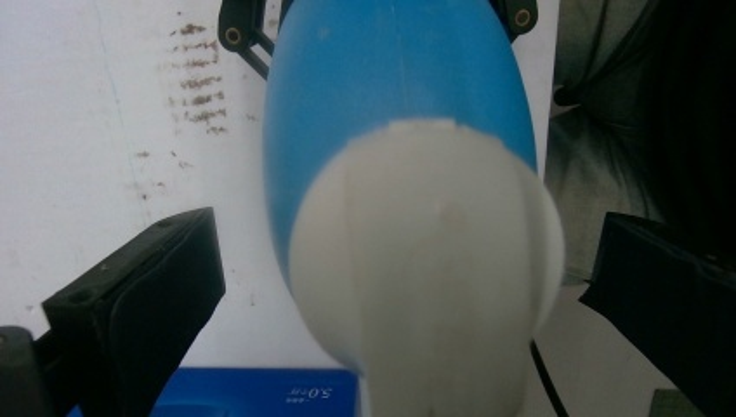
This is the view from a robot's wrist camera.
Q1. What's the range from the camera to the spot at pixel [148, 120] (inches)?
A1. 10.4

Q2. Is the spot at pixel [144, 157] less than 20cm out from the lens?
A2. no

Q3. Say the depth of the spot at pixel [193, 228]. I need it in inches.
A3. 3.2

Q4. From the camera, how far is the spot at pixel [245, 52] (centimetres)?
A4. 12.6

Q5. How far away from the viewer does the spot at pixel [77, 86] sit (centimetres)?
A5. 26.0

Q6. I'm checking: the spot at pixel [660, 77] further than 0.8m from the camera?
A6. no

